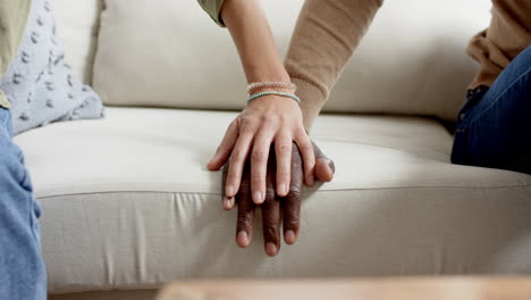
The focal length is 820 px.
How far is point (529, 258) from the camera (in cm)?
99.0
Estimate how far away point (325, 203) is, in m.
0.954
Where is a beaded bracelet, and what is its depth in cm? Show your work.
Location: (275, 93)
Endpoints: (251, 96), (300, 98)
Size in pixels = sqrt((300 - 251)^2 + (98 - 96)^2) = 49 px
Physical size ≈ 6.2 cm
Depth = focal length * physical size / size in pixels = 820 * 6.2 / 49 = 103.8 cm
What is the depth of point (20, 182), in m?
0.829
